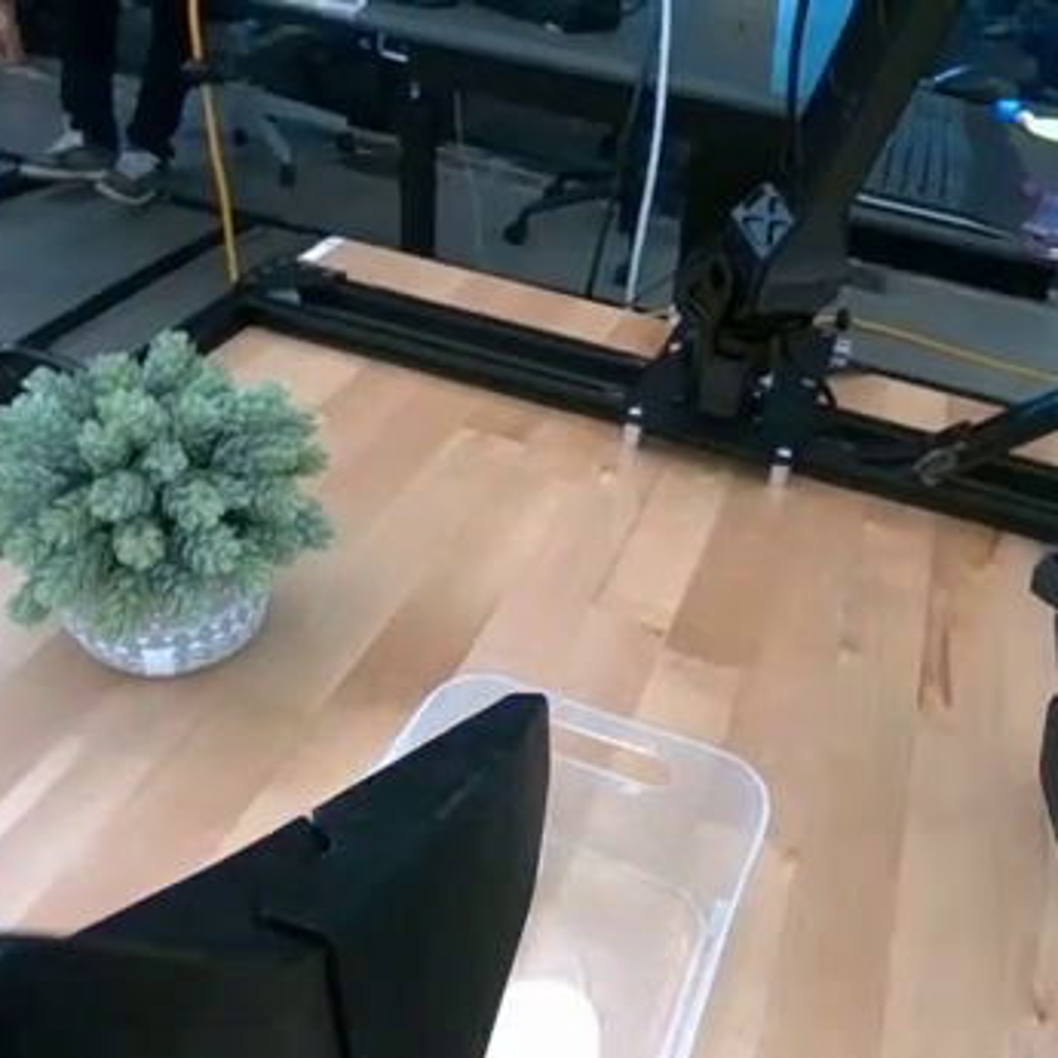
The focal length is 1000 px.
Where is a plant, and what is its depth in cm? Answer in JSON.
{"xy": [136, 501], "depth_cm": 40.7}
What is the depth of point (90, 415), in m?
0.431
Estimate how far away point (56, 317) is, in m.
2.463
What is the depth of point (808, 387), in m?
0.734
